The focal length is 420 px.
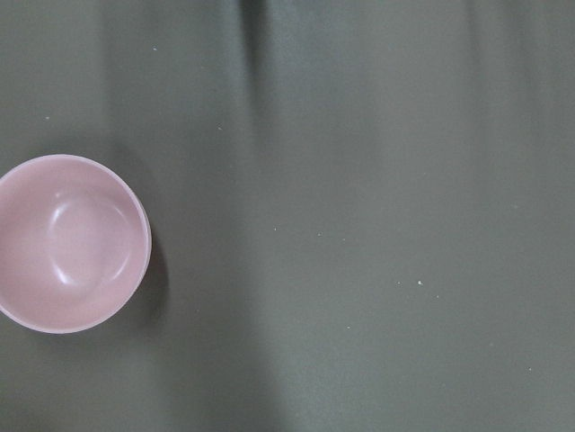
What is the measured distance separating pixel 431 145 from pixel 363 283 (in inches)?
5.39

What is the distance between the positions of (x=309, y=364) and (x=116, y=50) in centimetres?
32.7

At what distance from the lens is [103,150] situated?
373mm

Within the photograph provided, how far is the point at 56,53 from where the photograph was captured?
0.372m

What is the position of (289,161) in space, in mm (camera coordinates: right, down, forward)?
(1, -47, 369)

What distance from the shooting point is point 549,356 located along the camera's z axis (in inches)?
14.37

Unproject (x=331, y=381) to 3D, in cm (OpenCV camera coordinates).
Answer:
(3.8, 14.6, 36.6)

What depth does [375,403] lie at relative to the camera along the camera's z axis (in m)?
0.365

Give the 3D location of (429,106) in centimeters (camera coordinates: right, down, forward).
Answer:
(12.5, -9.6, 36.9)

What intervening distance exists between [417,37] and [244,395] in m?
0.352

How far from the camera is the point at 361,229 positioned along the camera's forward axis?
36.8 cm

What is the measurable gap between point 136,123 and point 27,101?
0.331 feet

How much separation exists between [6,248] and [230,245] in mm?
184

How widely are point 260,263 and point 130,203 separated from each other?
0.122 m

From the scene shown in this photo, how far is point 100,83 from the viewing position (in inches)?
14.64

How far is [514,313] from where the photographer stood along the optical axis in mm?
366

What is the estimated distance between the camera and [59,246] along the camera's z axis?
367 millimetres

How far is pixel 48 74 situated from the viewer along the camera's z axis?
1.222 ft
